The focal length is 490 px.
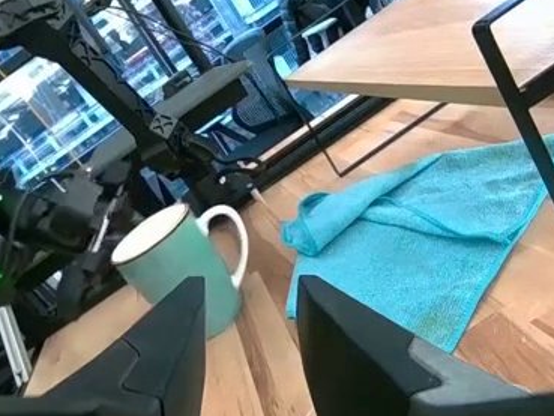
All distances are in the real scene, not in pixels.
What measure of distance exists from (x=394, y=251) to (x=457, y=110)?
277 mm

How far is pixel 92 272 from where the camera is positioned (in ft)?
1.560

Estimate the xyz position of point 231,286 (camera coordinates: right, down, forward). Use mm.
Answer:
(-50, 84, 518)

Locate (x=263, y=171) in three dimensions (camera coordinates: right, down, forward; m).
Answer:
(-0.025, -0.059, 0.799)

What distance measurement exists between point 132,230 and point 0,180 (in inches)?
5.77

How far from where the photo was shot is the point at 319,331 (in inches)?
3.53

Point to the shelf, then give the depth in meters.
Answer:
[548,171], 0.254 meters

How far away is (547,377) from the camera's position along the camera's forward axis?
0.286 metres

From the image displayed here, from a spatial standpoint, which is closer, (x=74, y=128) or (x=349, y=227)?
(x=349, y=227)

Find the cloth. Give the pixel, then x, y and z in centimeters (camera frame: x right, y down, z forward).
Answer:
[440,236], at (13.6, 2.4, 43.1)

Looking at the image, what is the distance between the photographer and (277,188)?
758 mm

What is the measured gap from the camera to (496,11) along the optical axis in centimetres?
23.0

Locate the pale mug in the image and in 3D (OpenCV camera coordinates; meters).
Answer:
(182, 263), at (-0.095, 0.055, 0.476)

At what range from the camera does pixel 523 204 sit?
411mm

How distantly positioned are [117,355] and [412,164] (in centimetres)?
52.1

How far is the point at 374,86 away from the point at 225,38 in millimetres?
3107

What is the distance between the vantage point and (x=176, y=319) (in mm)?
79

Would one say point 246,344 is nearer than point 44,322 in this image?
Yes

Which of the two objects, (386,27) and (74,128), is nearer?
(386,27)

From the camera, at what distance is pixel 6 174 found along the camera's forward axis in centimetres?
45.8
